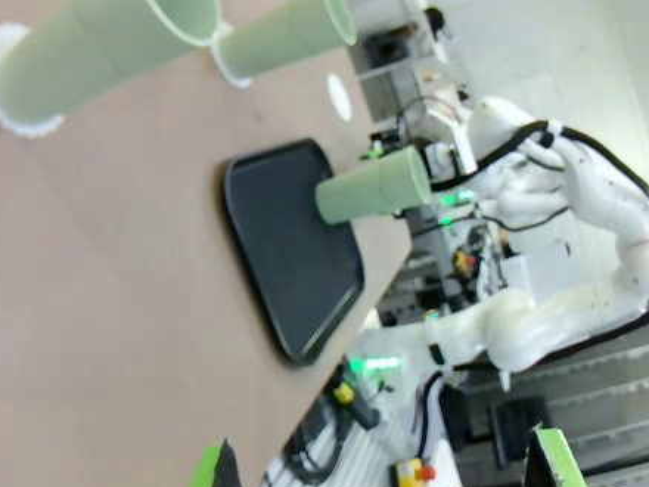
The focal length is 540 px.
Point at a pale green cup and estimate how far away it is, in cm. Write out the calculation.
Location: (384, 185)
Opposite edges: (317, 207), (425, 173)
Size in the image = √((425 − 317)² + (207 − 173)²) = 113 px
Real size ≈ 17.0 cm
Distance = focal length × real size / size in the image = 540 × 17.0 / 113 = 81.2 cm
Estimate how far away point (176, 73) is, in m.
0.55
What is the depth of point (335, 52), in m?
1.12
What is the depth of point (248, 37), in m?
0.62
